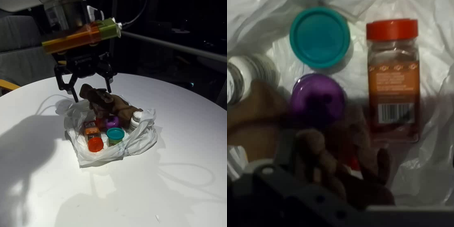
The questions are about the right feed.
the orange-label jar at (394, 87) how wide 4.2 centimeters
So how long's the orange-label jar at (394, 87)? 10.5 centimeters
